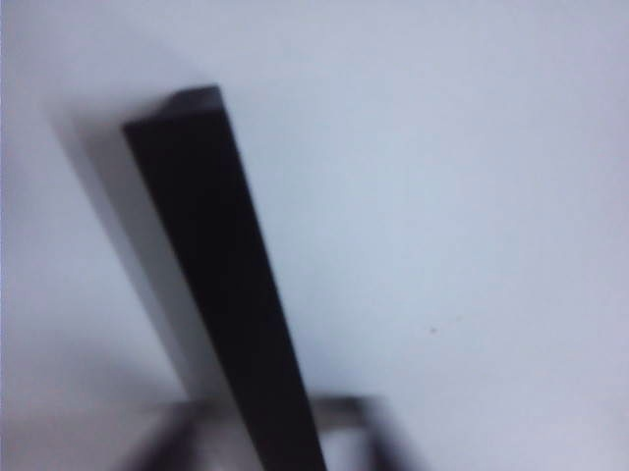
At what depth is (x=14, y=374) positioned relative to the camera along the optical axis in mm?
100

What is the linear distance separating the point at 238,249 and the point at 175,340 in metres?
0.035

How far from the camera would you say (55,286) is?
9.0cm

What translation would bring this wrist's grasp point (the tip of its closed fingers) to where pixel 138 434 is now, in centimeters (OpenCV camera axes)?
(-3.7, 1.2, 1.7)

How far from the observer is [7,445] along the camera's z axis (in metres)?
0.111

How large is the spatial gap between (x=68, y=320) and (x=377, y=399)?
74 millimetres

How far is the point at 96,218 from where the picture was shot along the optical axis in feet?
0.277

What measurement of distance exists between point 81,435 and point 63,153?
0.243 ft

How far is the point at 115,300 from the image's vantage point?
3.67 inches

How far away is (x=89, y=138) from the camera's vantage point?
0.077 meters

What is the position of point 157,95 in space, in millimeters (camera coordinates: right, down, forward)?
(-27, -23, 74)

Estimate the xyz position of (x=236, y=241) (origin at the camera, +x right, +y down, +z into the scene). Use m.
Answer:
(-0.015, 0.001, 0.077)

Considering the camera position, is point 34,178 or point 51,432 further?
point 51,432

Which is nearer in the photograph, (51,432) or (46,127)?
(46,127)

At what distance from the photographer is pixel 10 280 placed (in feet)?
0.290

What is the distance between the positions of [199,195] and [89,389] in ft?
0.209

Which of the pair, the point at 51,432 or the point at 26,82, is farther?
the point at 51,432

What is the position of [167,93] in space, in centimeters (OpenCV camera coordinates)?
(-2.6, -2.4, 7.4)

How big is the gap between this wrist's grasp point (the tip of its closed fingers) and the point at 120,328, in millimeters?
39

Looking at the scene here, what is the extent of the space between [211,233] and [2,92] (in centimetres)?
4.0

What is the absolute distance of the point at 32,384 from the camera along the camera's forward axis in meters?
0.102

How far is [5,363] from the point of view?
0.098m
